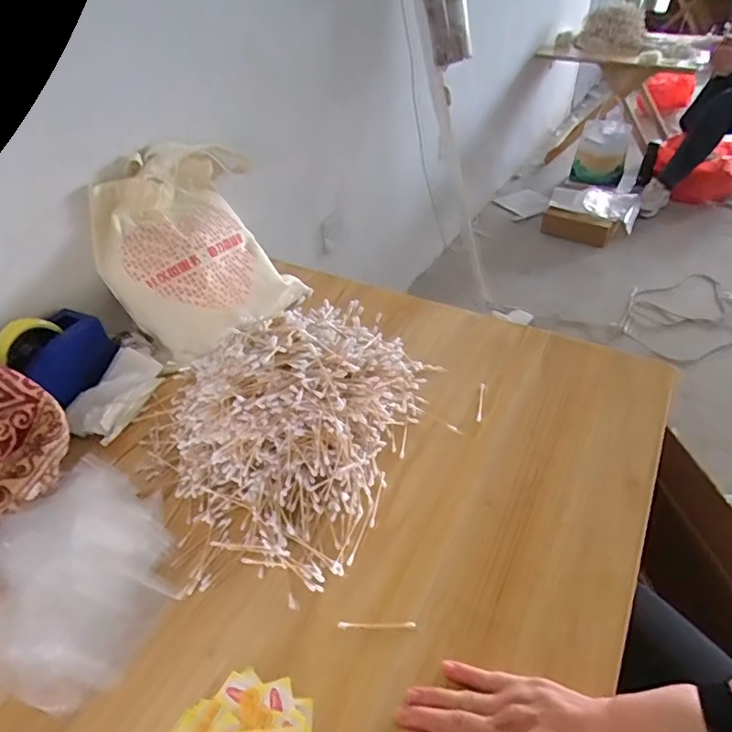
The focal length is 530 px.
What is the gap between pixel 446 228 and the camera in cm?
172.3

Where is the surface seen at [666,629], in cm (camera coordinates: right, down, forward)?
(29.5, 25.9, 51.1)

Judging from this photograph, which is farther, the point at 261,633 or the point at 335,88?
the point at 335,88

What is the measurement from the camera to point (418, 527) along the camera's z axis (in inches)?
22.66

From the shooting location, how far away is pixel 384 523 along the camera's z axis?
578 millimetres

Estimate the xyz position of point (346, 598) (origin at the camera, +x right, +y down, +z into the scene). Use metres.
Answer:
(-0.019, 0.226, 0.512)

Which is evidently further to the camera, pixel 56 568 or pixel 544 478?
pixel 544 478

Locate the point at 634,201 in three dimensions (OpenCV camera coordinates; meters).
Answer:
(1.015, -0.619, 1.990)

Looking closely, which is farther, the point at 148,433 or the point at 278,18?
the point at 278,18

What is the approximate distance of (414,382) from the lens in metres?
0.735

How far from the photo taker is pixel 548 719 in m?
0.393

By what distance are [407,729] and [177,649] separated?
225 millimetres

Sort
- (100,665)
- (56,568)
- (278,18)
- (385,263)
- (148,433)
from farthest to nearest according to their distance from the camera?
(385,263) > (278,18) > (148,433) > (56,568) > (100,665)

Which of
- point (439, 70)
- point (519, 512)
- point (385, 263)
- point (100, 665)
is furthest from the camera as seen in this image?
point (385, 263)

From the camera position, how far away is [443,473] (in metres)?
0.626

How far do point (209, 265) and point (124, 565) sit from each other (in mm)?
422

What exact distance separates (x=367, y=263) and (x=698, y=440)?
1.276 meters

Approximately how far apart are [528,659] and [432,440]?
263 mm

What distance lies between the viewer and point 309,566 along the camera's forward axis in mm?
535

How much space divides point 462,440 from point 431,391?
0.311 feet

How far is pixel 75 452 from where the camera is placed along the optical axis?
65.9 centimetres

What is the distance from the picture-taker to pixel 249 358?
0.547 m

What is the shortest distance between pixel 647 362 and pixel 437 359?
0.291m
